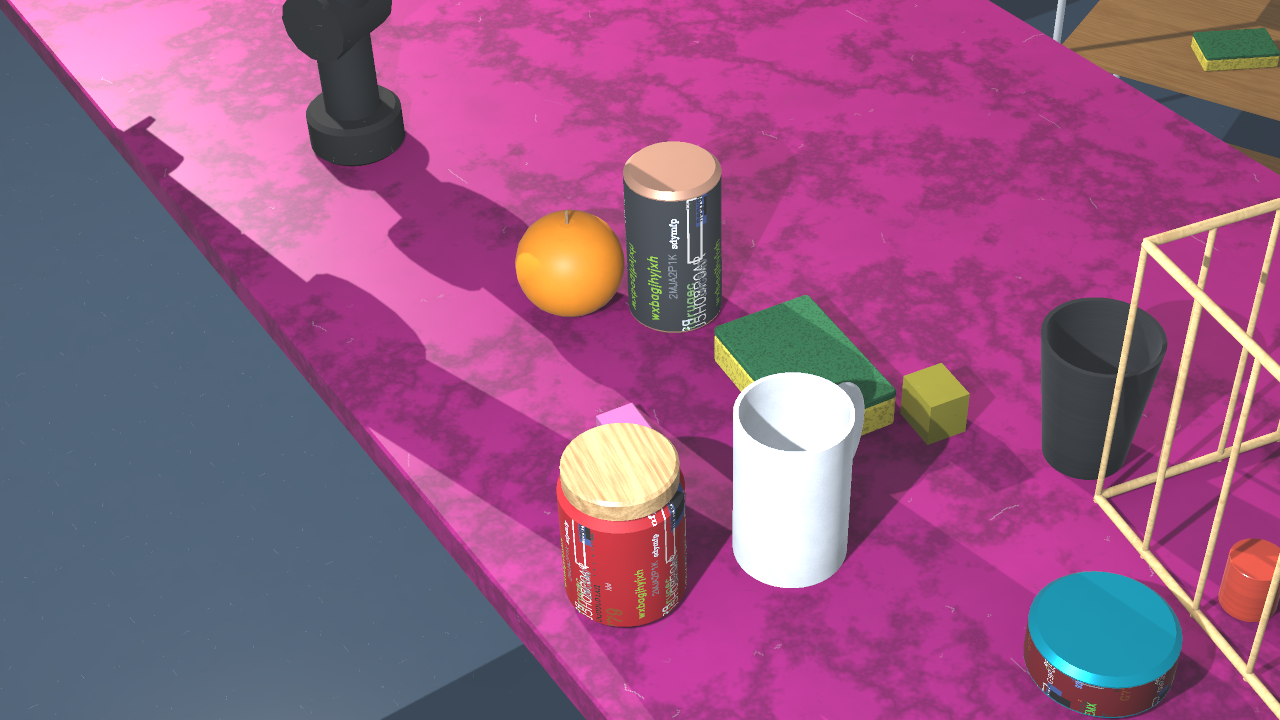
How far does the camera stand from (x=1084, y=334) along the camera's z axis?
116.1 centimetres

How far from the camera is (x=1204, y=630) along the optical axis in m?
1.066

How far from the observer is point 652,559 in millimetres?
1046

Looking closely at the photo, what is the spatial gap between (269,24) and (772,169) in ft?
1.611

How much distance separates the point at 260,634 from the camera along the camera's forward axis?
228.0 centimetres

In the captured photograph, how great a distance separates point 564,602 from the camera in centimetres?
110.1

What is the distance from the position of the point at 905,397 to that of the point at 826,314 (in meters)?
0.117

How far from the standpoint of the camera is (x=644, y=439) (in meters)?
1.053

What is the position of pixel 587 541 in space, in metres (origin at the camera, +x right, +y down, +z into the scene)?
(-0.030, 0.103, 1.037)

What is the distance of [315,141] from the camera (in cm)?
144.5

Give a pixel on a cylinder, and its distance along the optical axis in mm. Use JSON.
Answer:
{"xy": [1249, 579], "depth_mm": 1052}

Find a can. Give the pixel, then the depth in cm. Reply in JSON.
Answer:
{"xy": [1102, 644], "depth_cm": 102.0}

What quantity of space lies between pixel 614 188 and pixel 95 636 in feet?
3.905

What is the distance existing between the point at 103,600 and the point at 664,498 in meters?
1.494

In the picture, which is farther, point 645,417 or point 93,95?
point 93,95

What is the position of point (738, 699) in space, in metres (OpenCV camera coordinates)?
(0.056, 0.193, 1.043)

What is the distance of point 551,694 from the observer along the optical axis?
219.6 centimetres

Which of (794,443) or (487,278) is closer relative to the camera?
(794,443)

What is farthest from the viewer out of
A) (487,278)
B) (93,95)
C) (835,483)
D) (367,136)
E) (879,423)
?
(93,95)
